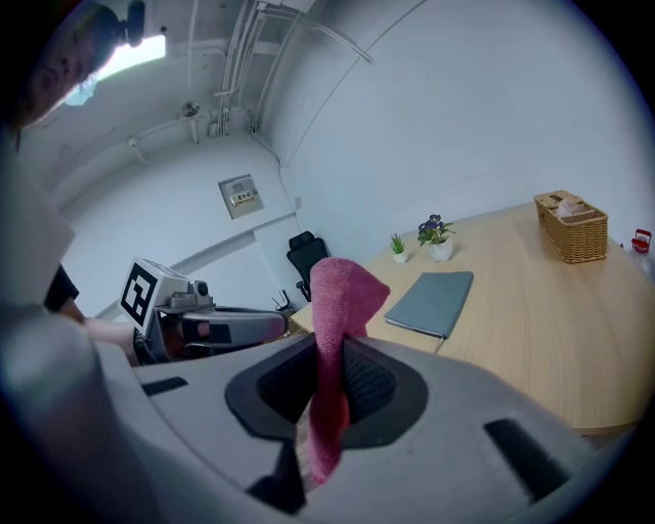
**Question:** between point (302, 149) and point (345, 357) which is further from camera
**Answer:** point (302, 149)

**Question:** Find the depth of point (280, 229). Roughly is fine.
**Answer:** 2.2 m

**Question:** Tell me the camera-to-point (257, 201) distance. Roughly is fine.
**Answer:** 2.0 m

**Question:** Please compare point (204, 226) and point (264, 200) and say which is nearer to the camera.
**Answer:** point (204, 226)

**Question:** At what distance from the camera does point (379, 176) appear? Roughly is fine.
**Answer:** 1.1 m

